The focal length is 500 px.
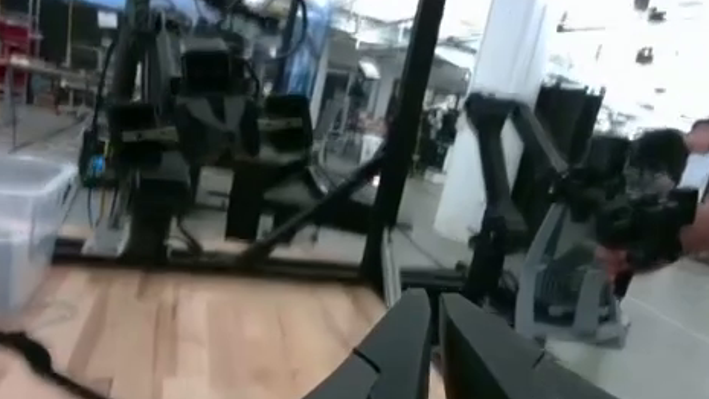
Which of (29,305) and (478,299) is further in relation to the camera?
(478,299)

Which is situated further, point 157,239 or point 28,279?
point 157,239

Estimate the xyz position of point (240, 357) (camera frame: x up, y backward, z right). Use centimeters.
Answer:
(-20.9, -65.3, -15.0)

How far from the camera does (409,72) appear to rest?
3.328 ft

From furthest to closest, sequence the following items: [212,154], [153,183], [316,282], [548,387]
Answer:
[316,282] → [153,183] → [212,154] → [548,387]

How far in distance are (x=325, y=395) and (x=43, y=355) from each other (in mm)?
606

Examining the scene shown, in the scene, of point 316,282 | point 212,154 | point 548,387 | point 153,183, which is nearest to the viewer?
point 548,387

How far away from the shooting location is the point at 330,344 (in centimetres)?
75.8

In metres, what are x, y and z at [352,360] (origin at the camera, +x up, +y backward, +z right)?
(-0.023, -0.070, 0.000)

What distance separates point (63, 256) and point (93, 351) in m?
0.311

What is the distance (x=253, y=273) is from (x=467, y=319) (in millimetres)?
962

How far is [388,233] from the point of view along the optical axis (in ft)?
3.679

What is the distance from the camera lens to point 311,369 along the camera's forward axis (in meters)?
0.663

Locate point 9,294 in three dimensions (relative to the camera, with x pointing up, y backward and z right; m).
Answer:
(-0.114, -0.607, -0.408)

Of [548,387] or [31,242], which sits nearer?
[548,387]

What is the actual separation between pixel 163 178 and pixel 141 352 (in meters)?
0.259

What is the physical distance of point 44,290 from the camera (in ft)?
2.354

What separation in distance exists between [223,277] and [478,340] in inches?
36.21

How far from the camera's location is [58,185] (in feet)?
2.210

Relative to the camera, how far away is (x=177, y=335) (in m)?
0.672

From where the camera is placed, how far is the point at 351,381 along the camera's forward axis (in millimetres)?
65

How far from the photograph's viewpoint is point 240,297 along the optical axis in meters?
0.871

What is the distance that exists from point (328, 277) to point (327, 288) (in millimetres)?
64
